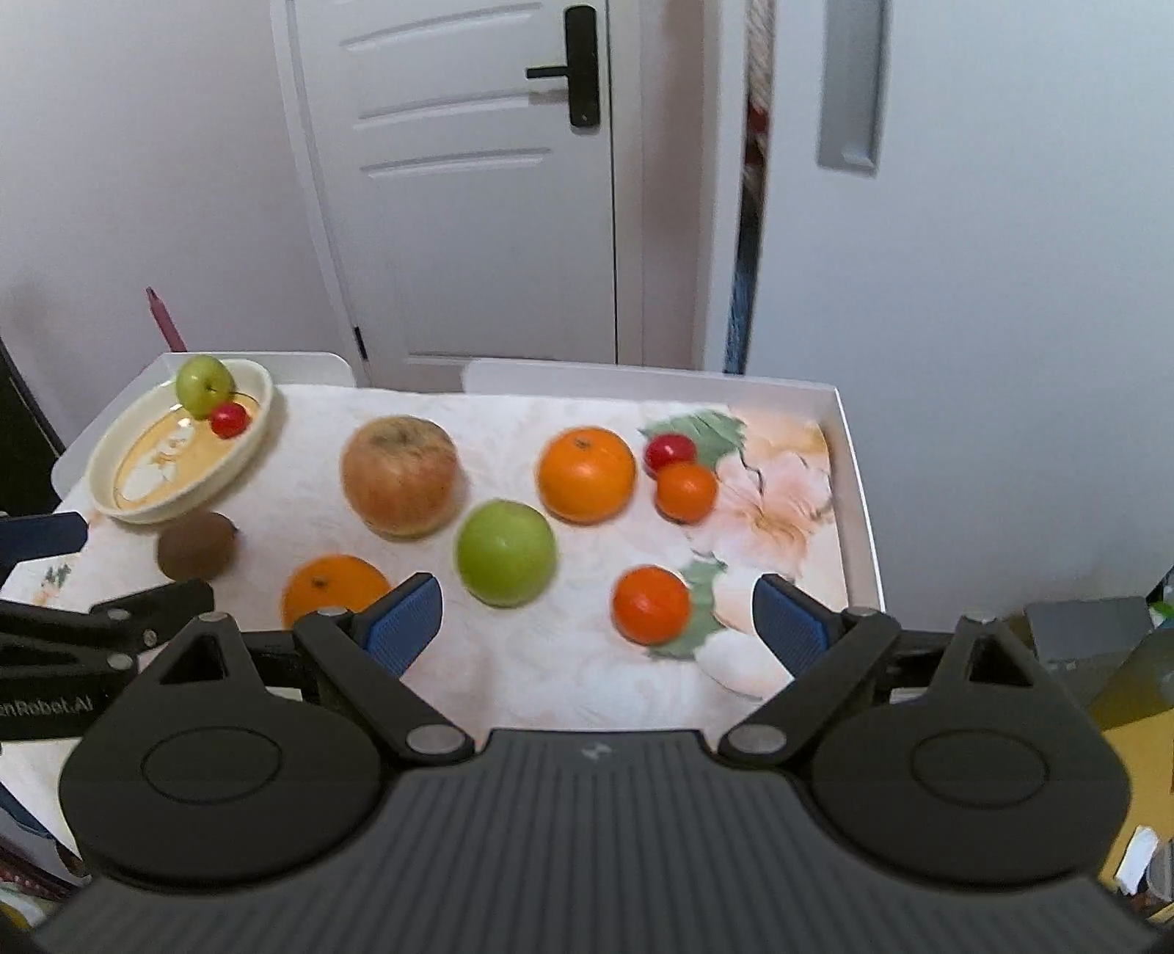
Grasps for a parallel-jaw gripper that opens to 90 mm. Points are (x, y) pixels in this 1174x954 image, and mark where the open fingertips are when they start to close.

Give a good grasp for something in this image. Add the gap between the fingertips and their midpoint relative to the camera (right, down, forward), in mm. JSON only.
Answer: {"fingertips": [[518, 481], [657, 493]], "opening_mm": 86, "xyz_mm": [-5, 22, 333]}

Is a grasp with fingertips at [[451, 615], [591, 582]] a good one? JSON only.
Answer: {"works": false, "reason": "slips"}

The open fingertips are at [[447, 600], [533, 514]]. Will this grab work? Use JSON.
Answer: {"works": true}

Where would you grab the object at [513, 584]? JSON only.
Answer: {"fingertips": [[442, 582], [576, 549]]}

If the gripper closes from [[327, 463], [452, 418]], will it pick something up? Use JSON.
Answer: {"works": false, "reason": "slips"}

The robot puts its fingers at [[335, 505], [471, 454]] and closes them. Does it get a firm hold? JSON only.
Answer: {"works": true}

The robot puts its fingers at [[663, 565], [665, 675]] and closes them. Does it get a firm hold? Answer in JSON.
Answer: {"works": true}

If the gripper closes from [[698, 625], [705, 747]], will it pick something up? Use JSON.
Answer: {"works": false, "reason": "finger_hits_object"}

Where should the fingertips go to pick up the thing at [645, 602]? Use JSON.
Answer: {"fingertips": [[590, 612], [707, 621]]}

